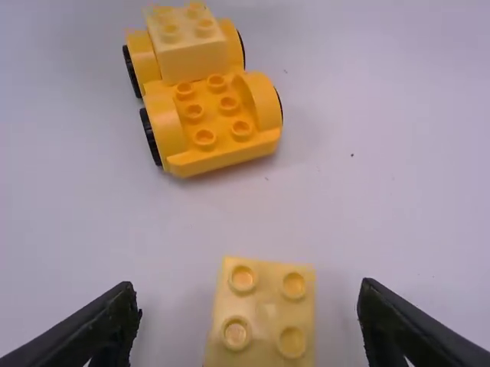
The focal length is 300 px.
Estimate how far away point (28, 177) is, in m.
0.137
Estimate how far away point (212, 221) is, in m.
0.129
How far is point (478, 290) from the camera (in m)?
0.119
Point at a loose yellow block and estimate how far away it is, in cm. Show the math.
Location: (264, 309)
Opposite edges: (212, 311), (314, 312)
Span in the image = sqrt((314 - 212)**2 + (312 - 311)**2) = 102 px
Physical span ~ 3.1 cm
Distance from the camera = focal length * physical span / span in the image = 300 * 3.1 / 102 = 9.1 cm
